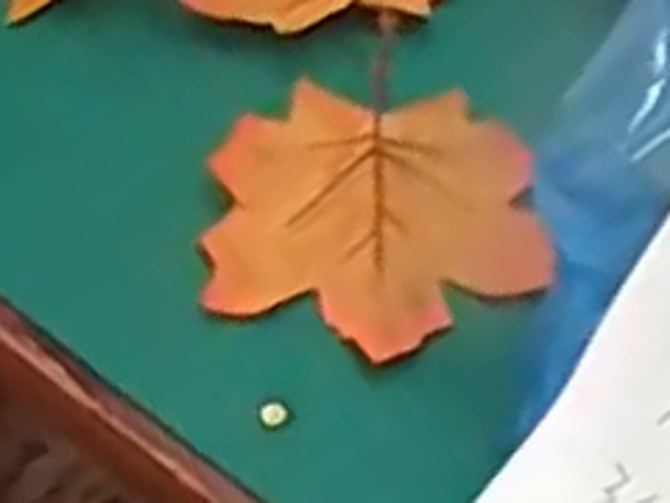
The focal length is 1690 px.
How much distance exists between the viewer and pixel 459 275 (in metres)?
0.45

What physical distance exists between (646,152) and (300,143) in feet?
0.40

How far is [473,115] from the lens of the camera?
0.48m

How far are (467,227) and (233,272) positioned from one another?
64mm

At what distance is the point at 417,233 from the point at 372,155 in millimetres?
28

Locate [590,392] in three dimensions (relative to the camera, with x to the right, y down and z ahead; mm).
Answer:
(55, 30, 367)

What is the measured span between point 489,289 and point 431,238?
2.2 cm

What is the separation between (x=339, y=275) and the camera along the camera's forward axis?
45.3 cm

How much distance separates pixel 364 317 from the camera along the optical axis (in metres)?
0.45

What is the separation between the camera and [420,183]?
468 millimetres

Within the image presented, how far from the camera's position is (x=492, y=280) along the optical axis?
1.469ft

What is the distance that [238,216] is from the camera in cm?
46.2

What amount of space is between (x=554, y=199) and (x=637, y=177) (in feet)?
0.08

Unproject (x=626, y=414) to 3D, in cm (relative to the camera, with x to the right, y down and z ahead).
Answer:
(6.2, 3.5, 36.4)

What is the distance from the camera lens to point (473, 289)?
447mm

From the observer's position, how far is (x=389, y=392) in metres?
0.43

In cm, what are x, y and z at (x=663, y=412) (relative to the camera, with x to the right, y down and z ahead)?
(7.0, 3.4, 36.3)
